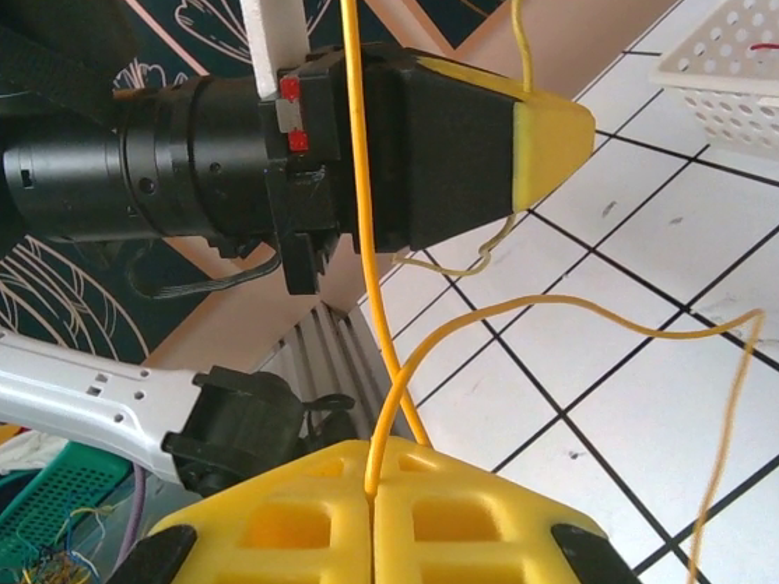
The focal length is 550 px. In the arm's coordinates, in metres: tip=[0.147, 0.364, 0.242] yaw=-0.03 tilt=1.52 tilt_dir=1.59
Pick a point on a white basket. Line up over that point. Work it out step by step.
White basket: pixel (747, 94)
Where the gripper would land: below the image
Gap right in the image: about 0.163 m
Gap up in the image: about 0.255 m
Image right, in the arm's axes = (cos(yaw), sin(yaw)) = (cos(-0.03), sin(-0.03)) = (1.000, -0.030)
Image up, in the arm's axes = (-sin(yaw), cos(yaw)) = (0.030, 1.000)
Move = gap right * image right + gap up * image up = 0.163 * (1.000, -0.030) + 0.255 * (0.030, 1.000) = (0.171, 0.250) m
New position = tip + move = (0.147, 0.364) + (0.171, 0.250) = (0.318, 0.614) m
Distance to move = sqrt(0.171^2 + 0.250^2) = 0.303 m
Lined up before moving (within 0.02 m)? 0.303 >= 0.02, so no
